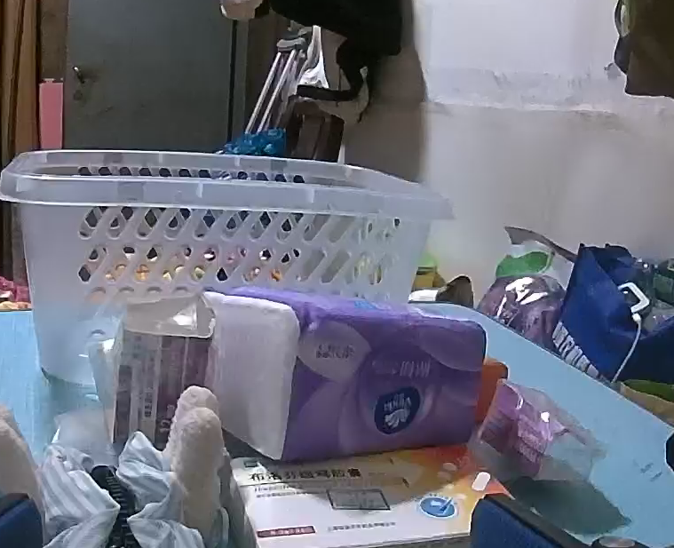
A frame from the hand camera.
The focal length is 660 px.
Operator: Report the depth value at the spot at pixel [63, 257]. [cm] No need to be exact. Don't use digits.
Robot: thirty-five centimetres
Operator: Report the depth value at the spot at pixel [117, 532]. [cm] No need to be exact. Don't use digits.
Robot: nineteen centimetres
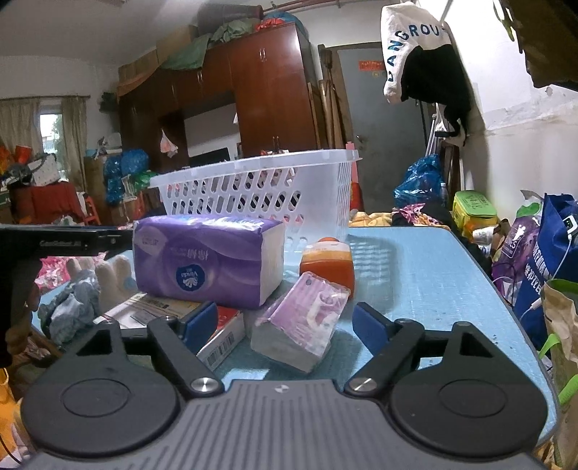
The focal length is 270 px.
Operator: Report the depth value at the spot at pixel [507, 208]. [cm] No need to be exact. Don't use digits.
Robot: eighty centimetres
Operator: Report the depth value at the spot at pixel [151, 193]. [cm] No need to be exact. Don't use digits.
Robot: two hundred ninety-two centimetres
